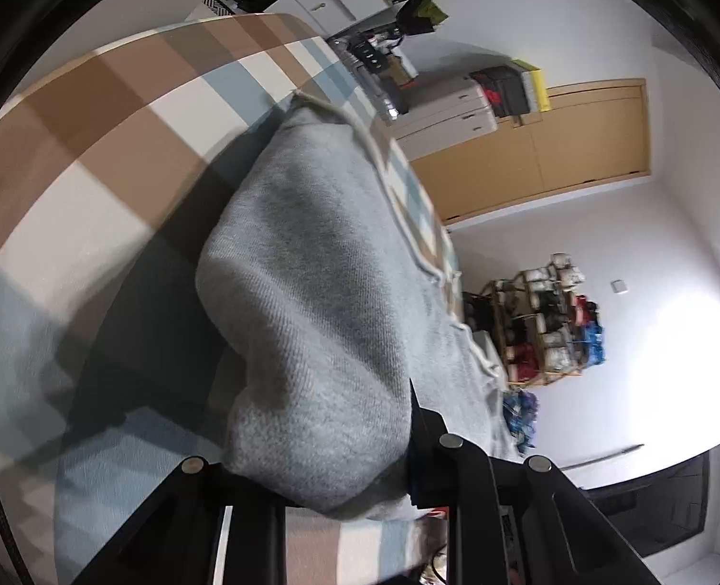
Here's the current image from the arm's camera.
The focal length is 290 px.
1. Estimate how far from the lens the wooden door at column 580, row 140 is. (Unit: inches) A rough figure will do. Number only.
63
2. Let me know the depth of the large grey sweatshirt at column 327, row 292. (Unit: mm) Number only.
102
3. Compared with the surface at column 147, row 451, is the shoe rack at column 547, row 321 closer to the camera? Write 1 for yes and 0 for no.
0
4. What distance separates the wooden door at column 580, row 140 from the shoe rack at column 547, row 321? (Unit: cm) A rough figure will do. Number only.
158
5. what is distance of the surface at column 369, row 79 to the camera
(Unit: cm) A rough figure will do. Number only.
103
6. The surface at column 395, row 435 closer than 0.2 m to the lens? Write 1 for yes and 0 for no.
1
